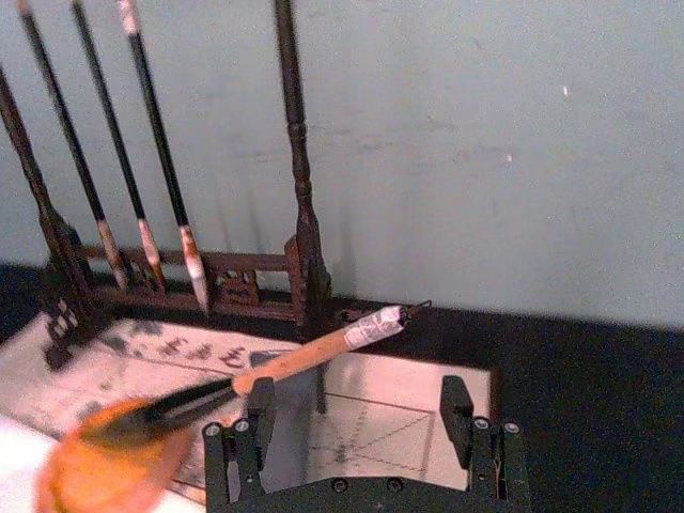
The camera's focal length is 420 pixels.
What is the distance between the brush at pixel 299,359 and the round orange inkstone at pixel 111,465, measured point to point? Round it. 16 cm
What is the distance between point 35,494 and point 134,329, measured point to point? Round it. 20 cm
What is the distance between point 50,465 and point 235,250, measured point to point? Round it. 27 cm
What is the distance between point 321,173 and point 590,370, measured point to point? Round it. 29 cm
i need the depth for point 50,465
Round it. 28 cm
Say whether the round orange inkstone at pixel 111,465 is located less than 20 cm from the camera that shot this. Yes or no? no
